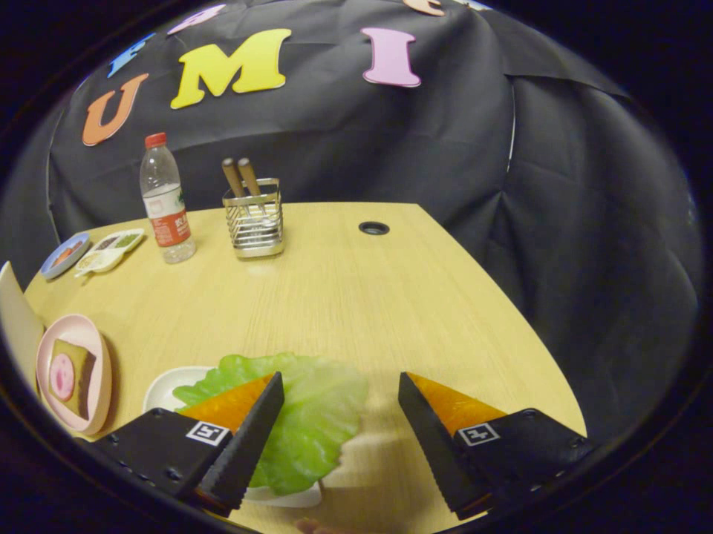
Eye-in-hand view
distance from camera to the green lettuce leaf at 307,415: 14 centimetres.
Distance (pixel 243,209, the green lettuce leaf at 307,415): 29 centimetres.
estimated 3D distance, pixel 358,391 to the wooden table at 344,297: 14 centimetres.
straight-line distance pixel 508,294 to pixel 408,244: 53 centimetres.
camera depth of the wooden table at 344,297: 28 centimetres.
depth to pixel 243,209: 30 centimetres.
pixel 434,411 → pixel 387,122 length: 74 centimetres.
